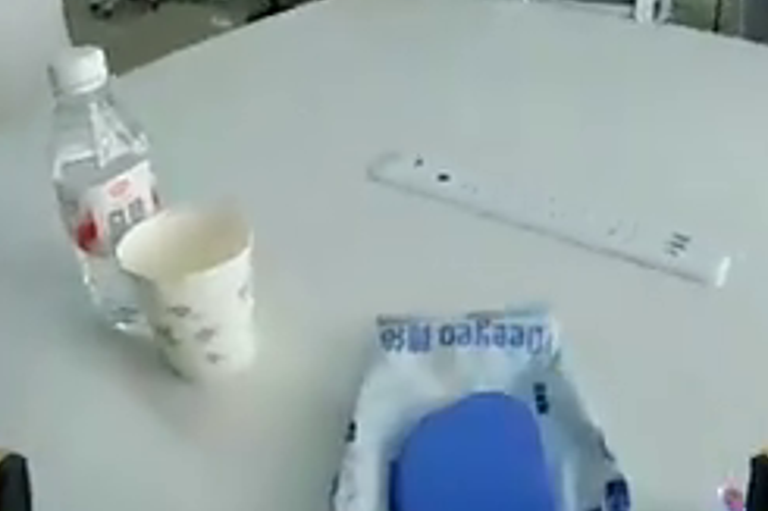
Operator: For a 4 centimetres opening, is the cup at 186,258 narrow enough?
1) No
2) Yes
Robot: 1) No
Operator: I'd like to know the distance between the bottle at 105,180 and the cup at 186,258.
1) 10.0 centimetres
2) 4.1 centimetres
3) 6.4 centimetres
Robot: 3) 6.4 centimetres
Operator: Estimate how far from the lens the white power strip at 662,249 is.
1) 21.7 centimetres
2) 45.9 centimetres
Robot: 2) 45.9 centimetres
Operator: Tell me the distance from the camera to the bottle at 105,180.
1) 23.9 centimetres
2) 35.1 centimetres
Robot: 2) 35.1 centimetres
